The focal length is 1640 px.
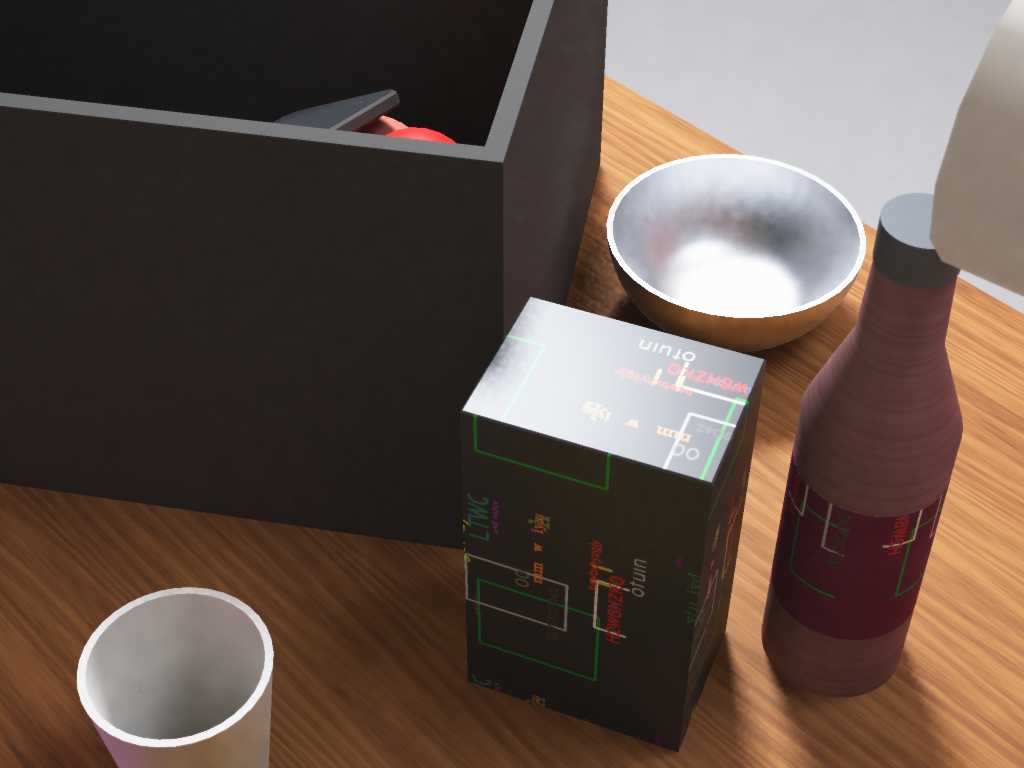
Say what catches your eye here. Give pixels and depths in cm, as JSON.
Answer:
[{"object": "bottle", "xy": [868, 473], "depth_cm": 59.3}]

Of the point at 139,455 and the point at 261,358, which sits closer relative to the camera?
the point at 261,358

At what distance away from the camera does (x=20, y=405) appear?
0.732m

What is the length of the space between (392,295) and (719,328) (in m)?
0.206

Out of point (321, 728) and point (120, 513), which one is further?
point (120, 513)

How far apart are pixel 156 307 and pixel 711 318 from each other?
265mm

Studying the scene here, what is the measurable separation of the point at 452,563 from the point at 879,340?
24.9 cm

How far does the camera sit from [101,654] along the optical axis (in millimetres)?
609

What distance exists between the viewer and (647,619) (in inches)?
24.30

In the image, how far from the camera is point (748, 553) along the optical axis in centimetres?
74.4

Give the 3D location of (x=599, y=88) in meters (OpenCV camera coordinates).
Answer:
(0.048, -0.161, 0.894)

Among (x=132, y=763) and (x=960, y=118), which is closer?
(x=960, y=118)

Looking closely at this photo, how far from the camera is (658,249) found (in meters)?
0.873

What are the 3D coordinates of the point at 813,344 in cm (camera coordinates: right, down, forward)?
(15.5, -2.0, 84.3)

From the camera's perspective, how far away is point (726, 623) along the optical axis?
0.708 m

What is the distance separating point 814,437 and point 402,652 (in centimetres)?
21.1

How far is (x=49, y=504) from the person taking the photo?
30.10 inches

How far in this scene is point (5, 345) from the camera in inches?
27.81
